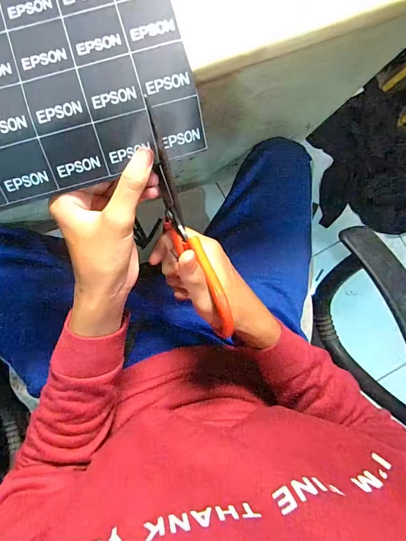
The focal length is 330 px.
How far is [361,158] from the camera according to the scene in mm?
963

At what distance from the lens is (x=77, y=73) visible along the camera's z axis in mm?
217

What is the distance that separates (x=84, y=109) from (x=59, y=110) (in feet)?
0.056

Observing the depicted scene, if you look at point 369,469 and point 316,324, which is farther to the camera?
point 316,324

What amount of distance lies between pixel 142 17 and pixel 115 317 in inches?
9.16

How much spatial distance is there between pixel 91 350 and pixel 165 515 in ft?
0.405

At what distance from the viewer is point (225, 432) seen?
0.303 meters

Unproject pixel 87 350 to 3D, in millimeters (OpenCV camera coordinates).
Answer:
(-97, 65, 277)

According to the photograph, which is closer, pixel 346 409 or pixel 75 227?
pixel 75 227

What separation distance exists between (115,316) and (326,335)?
0.431 meters

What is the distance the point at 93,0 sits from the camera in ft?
0.714

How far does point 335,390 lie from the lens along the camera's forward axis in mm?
360

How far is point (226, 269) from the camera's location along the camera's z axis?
1.021 feet

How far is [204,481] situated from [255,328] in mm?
123

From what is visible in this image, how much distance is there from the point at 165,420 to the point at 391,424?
22.6 cm

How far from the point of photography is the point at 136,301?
44.6 cm

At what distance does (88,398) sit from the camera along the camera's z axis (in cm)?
30.9

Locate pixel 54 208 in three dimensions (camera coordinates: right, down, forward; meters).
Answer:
(-0.116, -0.049, 0.248)

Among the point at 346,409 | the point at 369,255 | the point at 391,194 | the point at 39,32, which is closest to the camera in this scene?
the point at 39,32

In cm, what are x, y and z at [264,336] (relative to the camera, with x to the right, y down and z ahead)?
(5.5, 5.9, 32.0)

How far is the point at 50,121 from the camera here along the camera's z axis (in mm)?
219

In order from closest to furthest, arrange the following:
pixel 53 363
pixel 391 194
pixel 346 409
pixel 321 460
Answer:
pixel 321 460 → pixel 53 363 → pixel 346 409 → pixel 391 194

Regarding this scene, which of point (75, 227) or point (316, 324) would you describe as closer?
point (75, 227)
